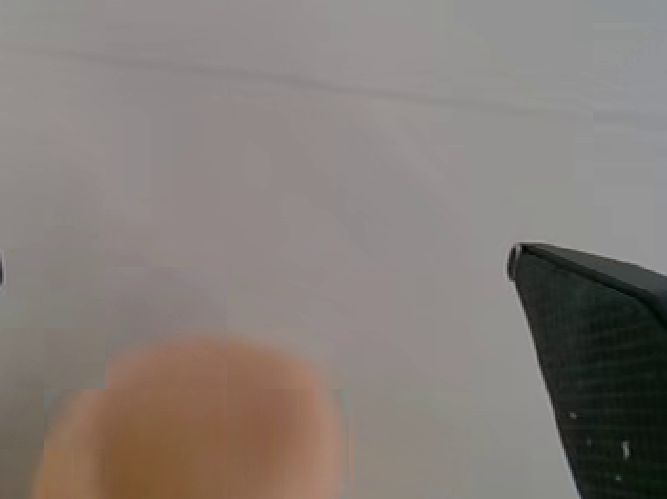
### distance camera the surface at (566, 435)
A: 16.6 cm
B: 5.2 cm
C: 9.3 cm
C

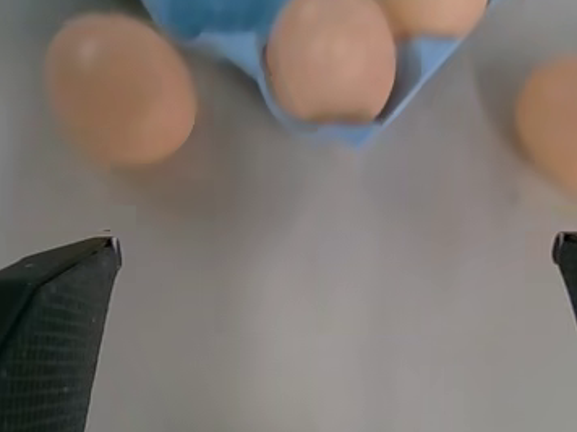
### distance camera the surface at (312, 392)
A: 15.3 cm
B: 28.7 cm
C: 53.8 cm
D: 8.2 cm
A

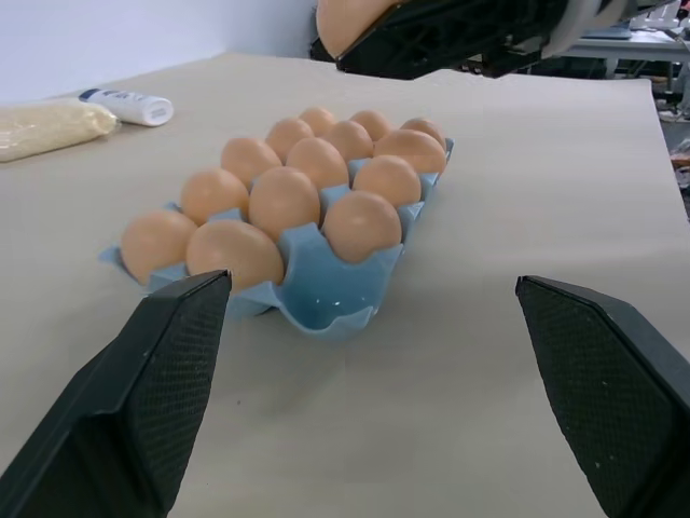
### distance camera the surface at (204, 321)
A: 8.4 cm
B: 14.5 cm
A

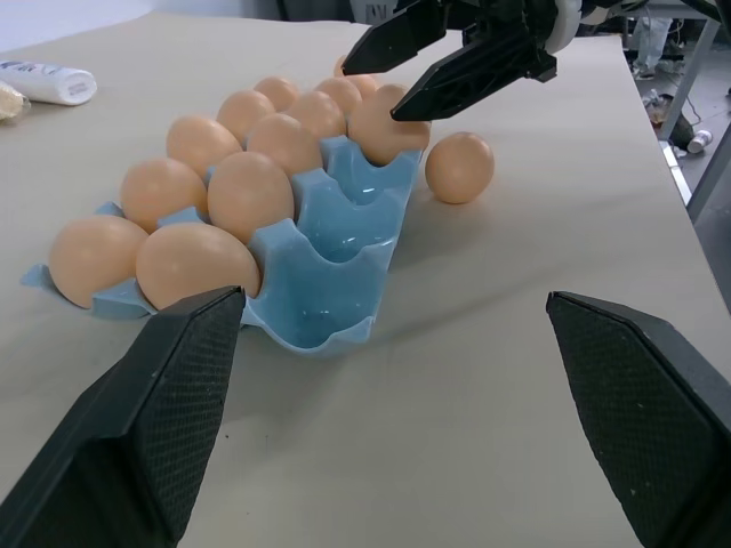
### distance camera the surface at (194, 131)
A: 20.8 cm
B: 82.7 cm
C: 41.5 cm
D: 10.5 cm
A

